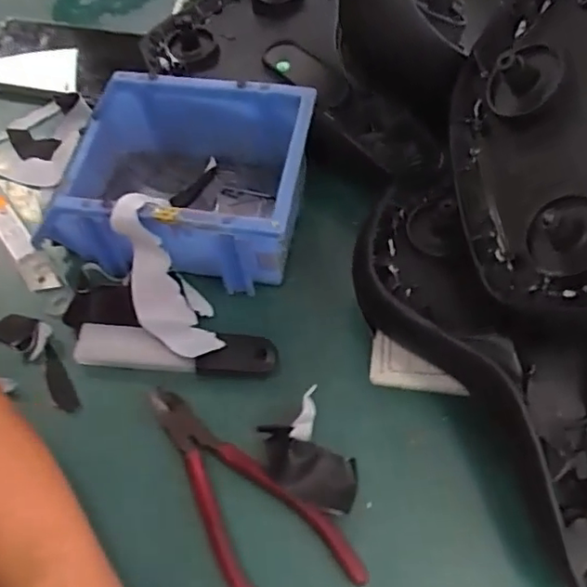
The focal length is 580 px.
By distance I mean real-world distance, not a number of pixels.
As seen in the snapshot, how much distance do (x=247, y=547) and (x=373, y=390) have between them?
120mm

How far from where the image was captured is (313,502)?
0.306 m

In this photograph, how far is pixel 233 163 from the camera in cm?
43.4

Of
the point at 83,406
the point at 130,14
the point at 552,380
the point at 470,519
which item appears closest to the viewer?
the point at 552,380

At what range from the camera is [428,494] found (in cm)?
33.2

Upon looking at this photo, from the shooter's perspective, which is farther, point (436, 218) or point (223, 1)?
point (223, 1)

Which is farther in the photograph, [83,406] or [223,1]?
[223,1]

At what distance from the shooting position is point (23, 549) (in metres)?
0.262

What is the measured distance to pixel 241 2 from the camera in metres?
0.491

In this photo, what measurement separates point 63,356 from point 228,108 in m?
0.201

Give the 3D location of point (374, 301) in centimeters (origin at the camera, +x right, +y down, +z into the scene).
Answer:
(4.6, 0.5, 32.6)

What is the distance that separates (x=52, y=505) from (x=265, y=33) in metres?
0.378

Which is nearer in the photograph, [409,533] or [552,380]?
[552,380]

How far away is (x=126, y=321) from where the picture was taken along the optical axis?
37.2cm

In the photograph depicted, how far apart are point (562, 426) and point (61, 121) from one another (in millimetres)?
430

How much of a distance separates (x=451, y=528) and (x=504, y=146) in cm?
21.7

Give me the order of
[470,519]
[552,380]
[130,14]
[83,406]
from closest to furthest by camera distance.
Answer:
[552,380] → [470,519] → [83,406] → [130,14]

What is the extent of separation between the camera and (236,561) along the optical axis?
0.307m

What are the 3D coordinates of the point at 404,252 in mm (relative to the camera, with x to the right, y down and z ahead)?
(64, -24, 334)

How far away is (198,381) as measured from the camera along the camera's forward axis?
356 mm

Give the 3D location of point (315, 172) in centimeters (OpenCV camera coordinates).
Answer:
(1.6, -8.7, 41.6)

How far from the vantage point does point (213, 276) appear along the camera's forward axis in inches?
15.79

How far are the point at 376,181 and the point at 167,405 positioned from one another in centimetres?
20.7
